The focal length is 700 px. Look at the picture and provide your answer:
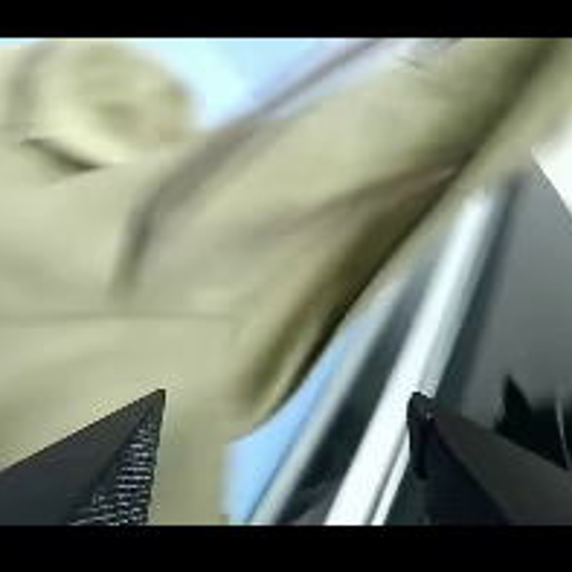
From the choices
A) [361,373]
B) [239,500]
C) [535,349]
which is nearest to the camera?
[239,500]

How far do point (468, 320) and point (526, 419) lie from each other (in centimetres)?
11.3

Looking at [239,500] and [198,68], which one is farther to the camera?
[198,68]

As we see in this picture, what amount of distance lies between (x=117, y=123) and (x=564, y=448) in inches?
16.39

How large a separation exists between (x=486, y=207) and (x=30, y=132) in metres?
0.612

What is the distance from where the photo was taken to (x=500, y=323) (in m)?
0.719

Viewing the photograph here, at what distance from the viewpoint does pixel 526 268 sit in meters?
0.845

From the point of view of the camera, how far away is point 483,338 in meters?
0.675

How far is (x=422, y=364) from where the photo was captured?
1.906 feet

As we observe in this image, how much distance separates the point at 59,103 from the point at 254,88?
21.2cm

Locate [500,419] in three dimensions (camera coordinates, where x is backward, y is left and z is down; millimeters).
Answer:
(-622, -191, 119)

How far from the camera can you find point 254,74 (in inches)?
22.85

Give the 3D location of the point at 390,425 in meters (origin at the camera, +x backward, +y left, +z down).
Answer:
(-0.510, -0.076, 0.102)

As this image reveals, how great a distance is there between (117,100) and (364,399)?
263mm

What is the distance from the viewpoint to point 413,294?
62.2 cm

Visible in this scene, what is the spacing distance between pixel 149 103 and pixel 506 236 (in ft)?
1.722

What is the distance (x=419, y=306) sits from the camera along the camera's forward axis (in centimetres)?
62.1

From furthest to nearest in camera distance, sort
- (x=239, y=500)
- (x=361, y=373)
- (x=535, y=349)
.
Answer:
(x=535, y=349) > (x=361, y=373) > (x=239, y=500)

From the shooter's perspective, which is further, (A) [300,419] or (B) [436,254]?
(B) [436,254]

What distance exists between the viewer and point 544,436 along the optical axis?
1.855 feet

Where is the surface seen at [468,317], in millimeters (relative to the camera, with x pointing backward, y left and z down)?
(-675, -176, 31)

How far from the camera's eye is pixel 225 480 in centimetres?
37.2
